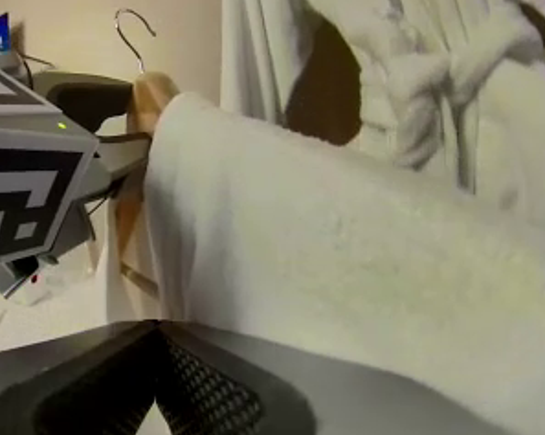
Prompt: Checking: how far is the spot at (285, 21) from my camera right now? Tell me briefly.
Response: Maybe 0.295 m.

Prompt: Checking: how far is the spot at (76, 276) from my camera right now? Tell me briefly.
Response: Maybe 0.487 m.

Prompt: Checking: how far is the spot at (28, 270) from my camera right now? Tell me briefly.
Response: Maybe 0.135 m.

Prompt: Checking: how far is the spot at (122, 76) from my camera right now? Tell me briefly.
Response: Maybe 0.436 m.

